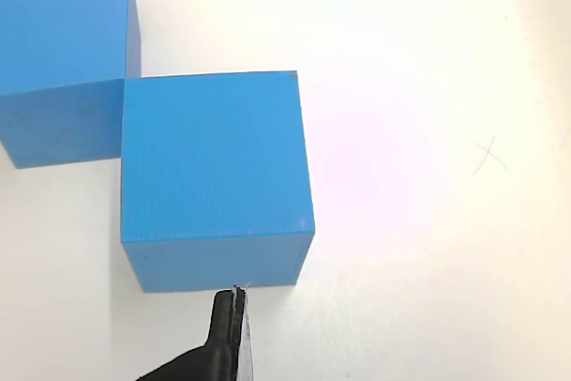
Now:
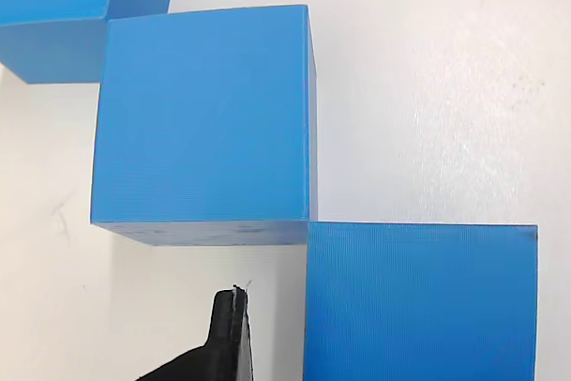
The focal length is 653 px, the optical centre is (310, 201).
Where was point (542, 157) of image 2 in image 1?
[324, 88]
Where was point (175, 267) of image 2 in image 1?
[40, 181]
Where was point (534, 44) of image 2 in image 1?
[315, 14]
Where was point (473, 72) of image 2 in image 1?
[266, 35]
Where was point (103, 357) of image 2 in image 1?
out of view
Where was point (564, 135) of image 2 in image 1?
[342, 73]
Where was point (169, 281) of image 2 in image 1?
[35, 192]
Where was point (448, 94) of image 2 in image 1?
[246, 50]
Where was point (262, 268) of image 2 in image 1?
[105, 177]
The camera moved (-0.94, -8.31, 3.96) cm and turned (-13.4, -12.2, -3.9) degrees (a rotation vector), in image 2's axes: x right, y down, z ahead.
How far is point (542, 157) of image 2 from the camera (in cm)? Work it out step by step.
Same point in image 1: (324, 88)
Lens distortion: too large to triangulate
Depth by eye: about 18.4 cm
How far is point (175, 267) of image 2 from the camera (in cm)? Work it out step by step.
Same point in image 1: (40, 181)
Lens distortion: too large to triangulate
Depth by eye: about 18.4 cm
